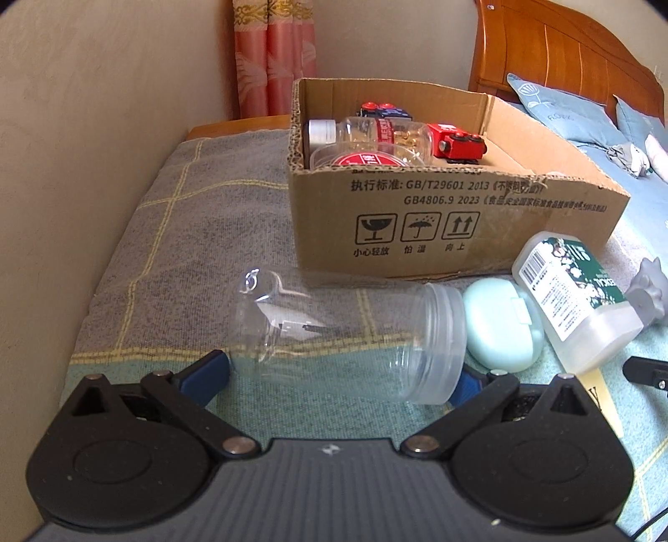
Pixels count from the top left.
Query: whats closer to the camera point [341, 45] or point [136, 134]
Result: point [136, 134]
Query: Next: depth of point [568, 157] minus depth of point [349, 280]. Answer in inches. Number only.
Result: 1.3
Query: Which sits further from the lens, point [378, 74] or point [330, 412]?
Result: point [378, 74]
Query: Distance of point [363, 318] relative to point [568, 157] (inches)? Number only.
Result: 9.9
